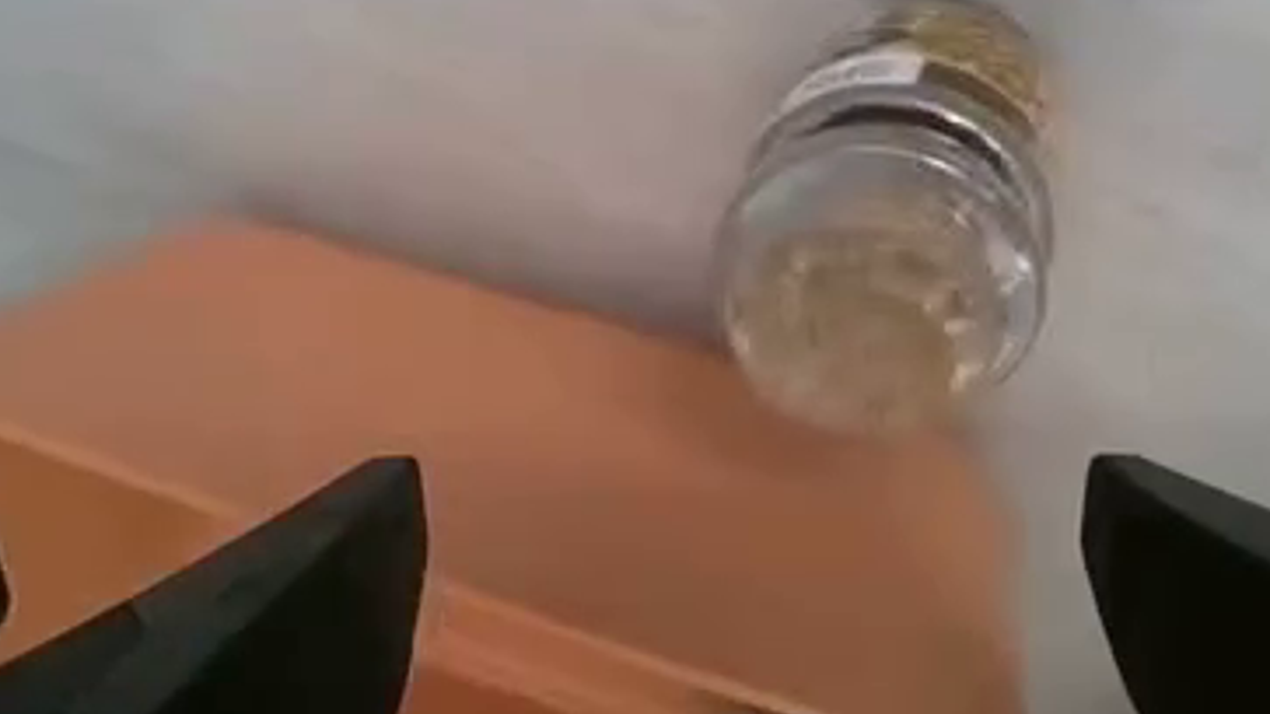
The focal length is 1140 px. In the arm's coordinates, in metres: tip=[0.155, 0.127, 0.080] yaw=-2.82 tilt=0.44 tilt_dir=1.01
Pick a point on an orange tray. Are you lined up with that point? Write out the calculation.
Orange tray: at (701, 554)
Where the gripper would land: (824, 343)
Offset right in the image: about -0.014 m
Offset up in the image: about -0.045 m
Image right, in the arm's axes = (cos(yaw), sin(yaw)) = (cos(-2.82), sin(-2.82)) = (-0.949, -0.316)
Image up, in the arm's axes = (-sin(yaw), cos(yaw)) = (0.316, -0.949)
Move = offset right * image right + offset up * image up = -0.014 * (-0.949, -0.316) + (-0.045) * (0.316, -0.949) = (-0.001, 0.047) m
Target = tip + move = (0.155, 0.127) + (-0.001, 0.047) = (0.154, 0.174) m
Length of the move = sqrt((-0.001)^2 + 0.047^2) = 0.047 m
Lined up (within 0.02 m)? 0.047 >= 0.02, so no
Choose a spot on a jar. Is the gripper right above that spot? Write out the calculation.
Jar: at (883, 246)
Where the gripper would land: (824, 343)
Offset right in the image: about 0.005 m
Offset up in the image: about 0.012 m
Image right, in the arm's axes = (cos(yaw), sin(yaw)) = (cos(-2.82), sin(-2.82)) = (-0.949, -0.316)
Image up, in the arm's axes = (-sin(yaw), cos(yaw)) = (0.316, -0.949)
Move = offset right * image right + offset up * image up = 0.005 * (-0.949, -0.316) + 0.012 * (0.316, -0.949) = (-0.001, -0.013) m
Target = tip + move = (0.155, 0.127) + (-0.001, -0.013) = (0.154, 0.114) m
Length of the move = sqrt((-0.001)^2 + (-0.013)^2) = 0.013 m
Lined up (within 0.02 m)? 0.013 < 0.02, so yes
